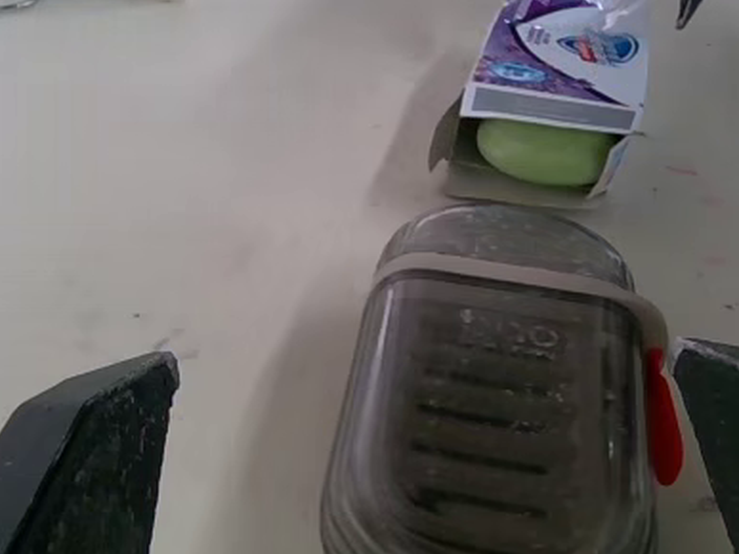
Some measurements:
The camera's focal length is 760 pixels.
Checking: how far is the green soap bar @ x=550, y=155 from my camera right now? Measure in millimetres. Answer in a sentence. From where the picture was taken, the green soap bar @ x=550, y=155 is about 253 millimetres away.
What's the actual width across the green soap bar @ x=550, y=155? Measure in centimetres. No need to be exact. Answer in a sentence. The true width of the green soap bar @ x=550, y=155 is 2 centimetres.
